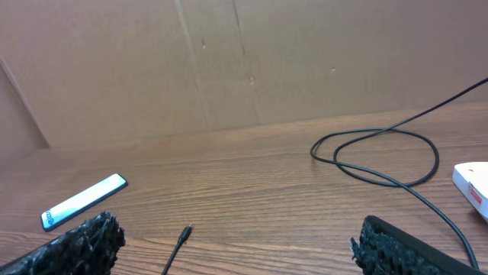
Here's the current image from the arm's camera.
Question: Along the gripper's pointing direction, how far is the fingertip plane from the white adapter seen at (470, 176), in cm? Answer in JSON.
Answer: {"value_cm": 17.1}

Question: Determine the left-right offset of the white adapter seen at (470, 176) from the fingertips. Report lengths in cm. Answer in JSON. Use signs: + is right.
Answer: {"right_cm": 26.5}

